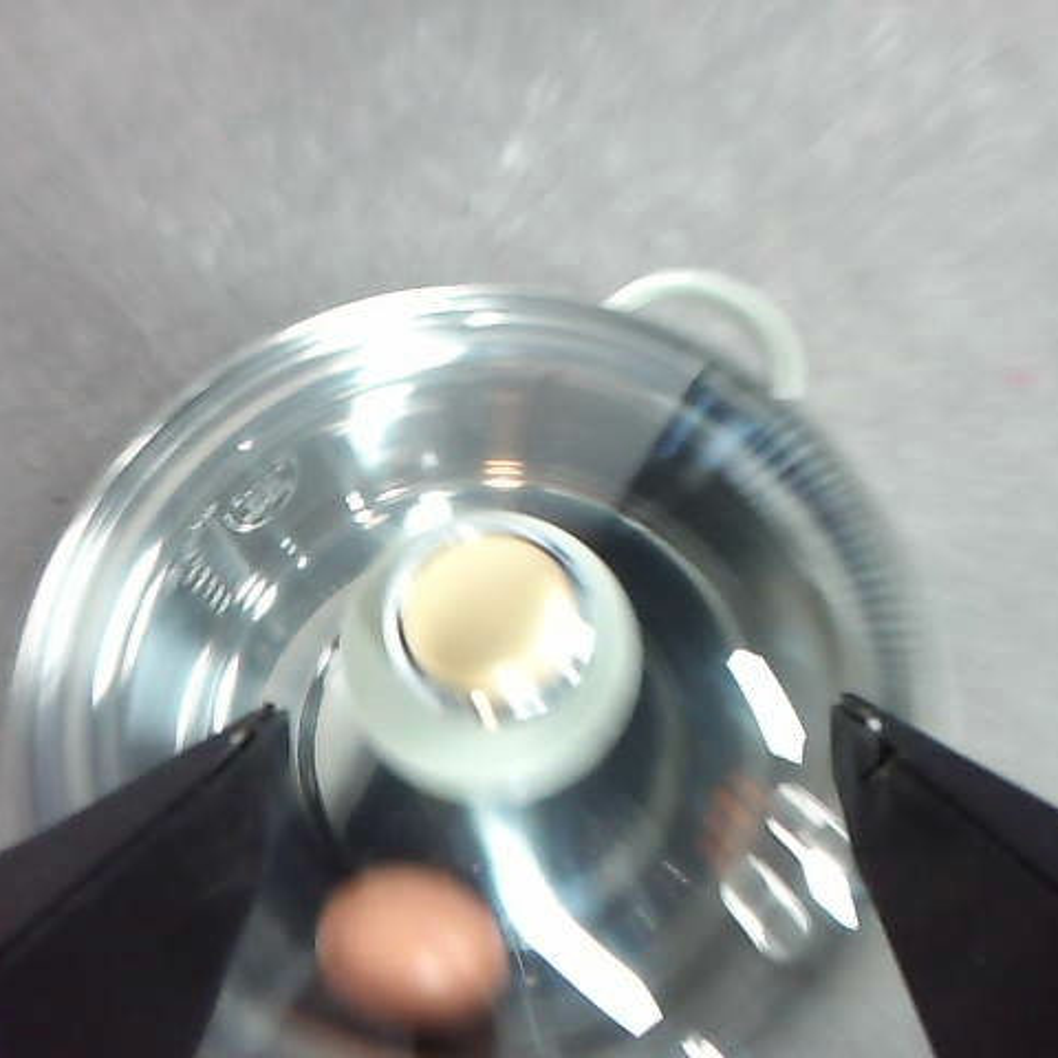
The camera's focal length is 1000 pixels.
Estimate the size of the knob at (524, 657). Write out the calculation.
True span ≈ 7.2 cm
Edges: (342, 657), (640, 657)
Span in pixels = 640 - 342 = 298 px
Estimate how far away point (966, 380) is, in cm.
46.8
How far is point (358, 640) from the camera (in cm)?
23.1
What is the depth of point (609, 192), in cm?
49.3
